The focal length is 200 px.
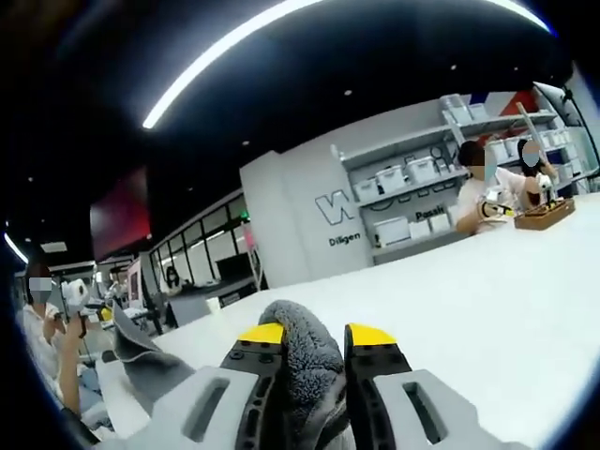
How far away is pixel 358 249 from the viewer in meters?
2.762

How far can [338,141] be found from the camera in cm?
281.3

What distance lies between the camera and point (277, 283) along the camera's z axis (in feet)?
9.775

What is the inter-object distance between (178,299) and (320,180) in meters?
2.766

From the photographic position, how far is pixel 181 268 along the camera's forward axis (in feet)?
15.802

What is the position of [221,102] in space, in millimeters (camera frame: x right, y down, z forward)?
(-989, -1435, 1645)

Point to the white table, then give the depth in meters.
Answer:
[469,300], 0.311 meters

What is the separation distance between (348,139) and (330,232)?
1.457 m

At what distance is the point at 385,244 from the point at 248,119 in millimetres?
2289

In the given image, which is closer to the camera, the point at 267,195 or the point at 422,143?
the point at 422,143

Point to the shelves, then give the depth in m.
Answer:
(413, 202), 2.460 m

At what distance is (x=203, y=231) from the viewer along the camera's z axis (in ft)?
14.652

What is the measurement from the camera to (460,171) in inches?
70.82

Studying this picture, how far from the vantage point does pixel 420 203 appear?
242.8 centimetres

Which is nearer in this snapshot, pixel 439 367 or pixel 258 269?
pixel 439 367

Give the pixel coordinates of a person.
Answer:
[56, 328]

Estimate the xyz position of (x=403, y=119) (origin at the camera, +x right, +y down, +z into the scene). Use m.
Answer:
(1.386, -1.747, 2.425)

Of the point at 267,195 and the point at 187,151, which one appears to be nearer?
the point at 187,151

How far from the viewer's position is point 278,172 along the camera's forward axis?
3004 millimetres

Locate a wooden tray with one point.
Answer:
(543,216)

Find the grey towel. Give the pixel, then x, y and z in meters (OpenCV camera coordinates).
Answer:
(300, 352), at (-0.005, 0.054, 0.078)

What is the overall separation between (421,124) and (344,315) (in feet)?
9.983
